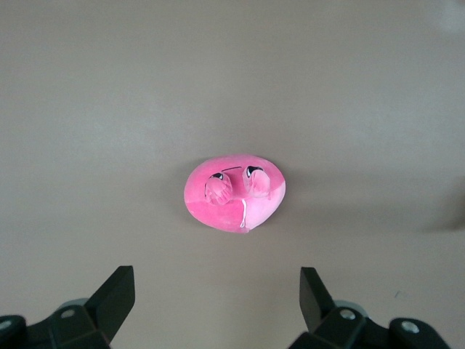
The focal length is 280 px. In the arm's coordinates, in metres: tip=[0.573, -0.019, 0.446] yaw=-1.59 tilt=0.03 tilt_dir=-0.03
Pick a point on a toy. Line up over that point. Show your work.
Toy: at (233, 192)
Where the gripper would land: (228, 204)
Gap right in the picture ≈ 0.009 m
Gap up in the picture ≈ 0.021 m
Picture right, in the arm's axes = (cos(yaw), sin(yaw)) = (cos(-1.59), sin(-1.59)) = (-0.019, -1.000)
Picture up, in the arm's axes = (-sin(yaw), cos(yaw)) = (1.000, -0.019)
Move = gap right × picture right + gap up × picture up = 0.009 × (-0.019, -1.000) + 0.021 × (1.000, -0.019) = (0.021, -0.009) m
Target = tip + move = (0.573, -0.019) + (0.021, -0.009) = (0.594, -0.028) m
Distance to move = √(0.021² + (-0.009)²) = 0.023 m
Already lined up (within 0.02 m)? 0.023 ≥ 0.02, so no
